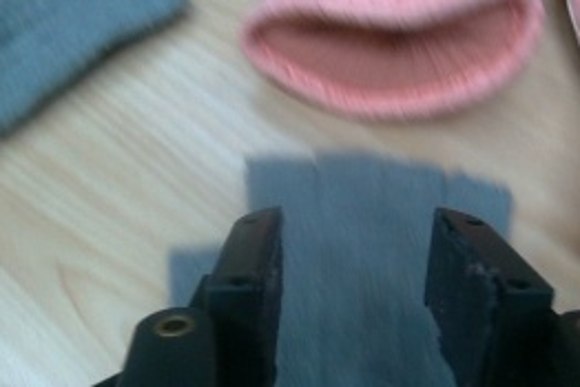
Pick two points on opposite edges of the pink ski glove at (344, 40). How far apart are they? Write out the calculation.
Actual size ~ 10.1 cm
Endpoints: (242, 40), (534, 40)
Size in pixels = 534 - 242 = 292 px
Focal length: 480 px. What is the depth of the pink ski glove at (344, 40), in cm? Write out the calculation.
Depth = focal length * actual size / size in pixels = 480 * 10.1 / 292 = 16.6 cm
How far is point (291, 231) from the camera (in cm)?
16.2
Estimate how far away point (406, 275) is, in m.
0.156
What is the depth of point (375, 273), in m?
0.155
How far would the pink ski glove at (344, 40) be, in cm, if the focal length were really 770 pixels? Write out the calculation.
Depth = focal length * actual size / size in pixels = 770 * 10.1 / 292 = 26.6 cm
